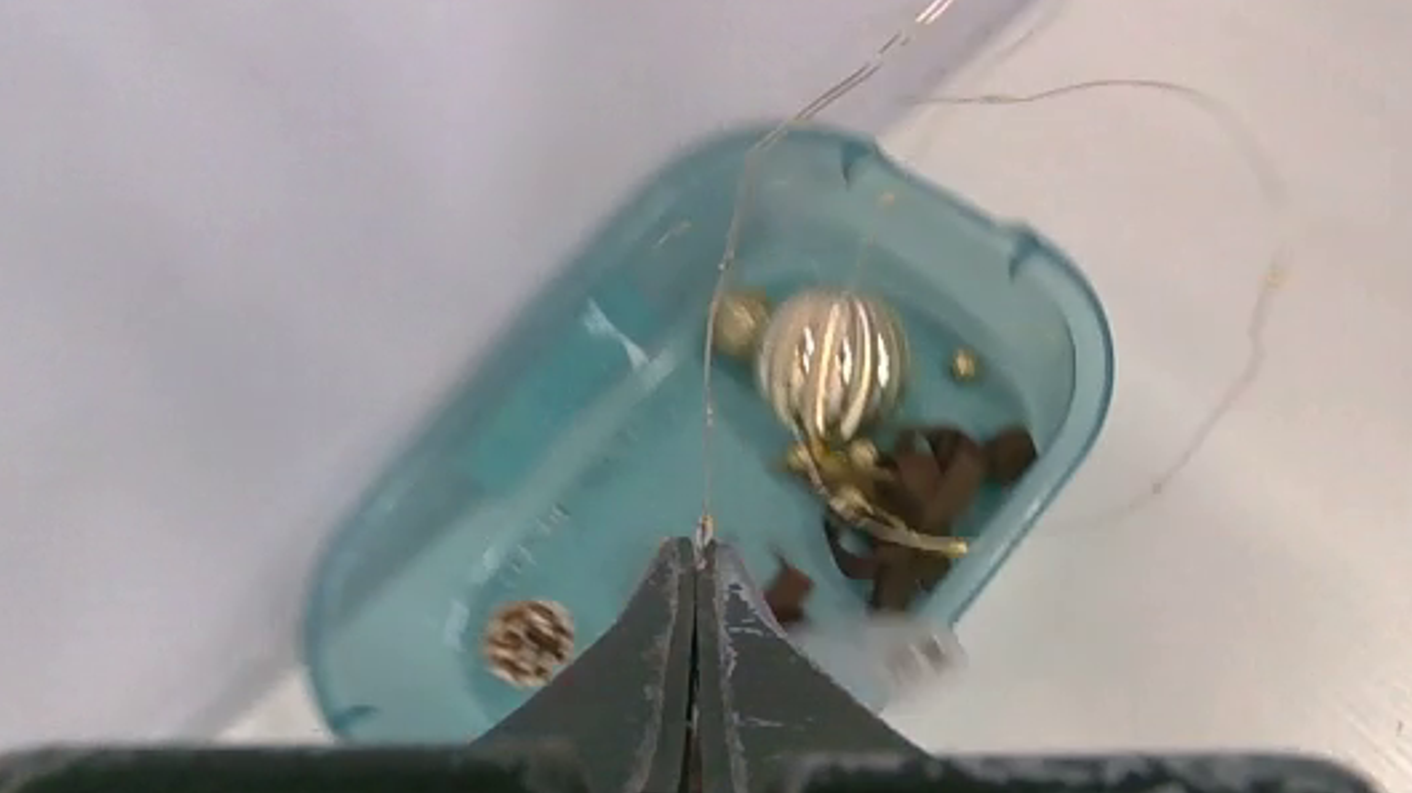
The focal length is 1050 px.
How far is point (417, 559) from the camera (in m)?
0.545
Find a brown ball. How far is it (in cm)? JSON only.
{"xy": [527, 636], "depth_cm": 50.0}
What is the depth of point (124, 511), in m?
0.458
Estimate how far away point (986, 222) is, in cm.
47.1
